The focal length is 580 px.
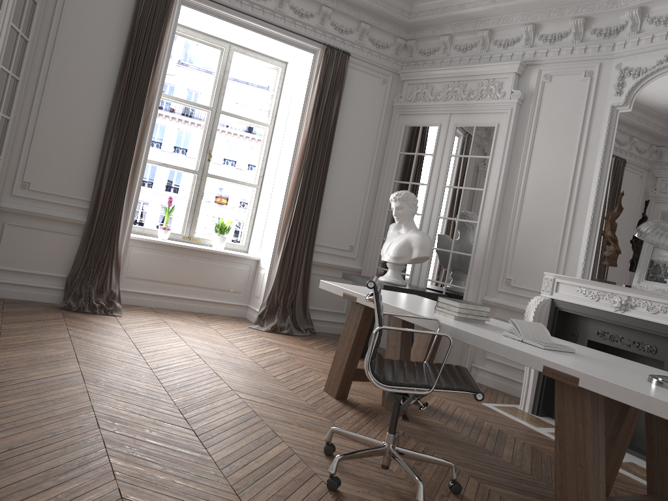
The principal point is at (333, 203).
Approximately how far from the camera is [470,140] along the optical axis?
5.98 m

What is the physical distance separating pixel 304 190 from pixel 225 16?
1949mm

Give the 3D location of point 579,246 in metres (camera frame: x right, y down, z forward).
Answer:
(2.15, 0.38, 5.06)

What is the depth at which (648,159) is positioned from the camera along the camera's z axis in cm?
462

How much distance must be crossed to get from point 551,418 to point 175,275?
383cm

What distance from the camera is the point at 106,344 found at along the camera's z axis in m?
4.16

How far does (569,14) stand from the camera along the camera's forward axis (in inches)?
212

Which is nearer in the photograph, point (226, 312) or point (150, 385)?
point (150, 385)

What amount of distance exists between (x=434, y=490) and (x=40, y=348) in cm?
260

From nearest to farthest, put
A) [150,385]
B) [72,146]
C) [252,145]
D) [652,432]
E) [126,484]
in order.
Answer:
[126,484] < [652,432] < [150,385] < [72,146] < [252,145]

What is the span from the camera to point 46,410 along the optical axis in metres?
2.74

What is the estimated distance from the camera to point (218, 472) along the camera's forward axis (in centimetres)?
245

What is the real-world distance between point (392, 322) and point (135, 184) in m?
2.86

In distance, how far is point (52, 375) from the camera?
325 centimetres

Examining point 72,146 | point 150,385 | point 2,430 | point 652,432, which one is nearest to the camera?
point 2,430

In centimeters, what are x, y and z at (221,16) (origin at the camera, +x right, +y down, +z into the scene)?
(-114, -189, 582)

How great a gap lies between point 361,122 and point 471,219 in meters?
1.76

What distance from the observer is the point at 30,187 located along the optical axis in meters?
5.07

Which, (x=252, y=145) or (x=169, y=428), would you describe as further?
(x=252, y=145)

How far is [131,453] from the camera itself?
2.47m

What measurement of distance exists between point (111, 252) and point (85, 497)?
3535 millimetres

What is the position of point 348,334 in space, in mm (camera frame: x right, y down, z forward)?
(100, 894, 3946)

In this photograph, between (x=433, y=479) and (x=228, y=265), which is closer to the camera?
(x=433, y=479)
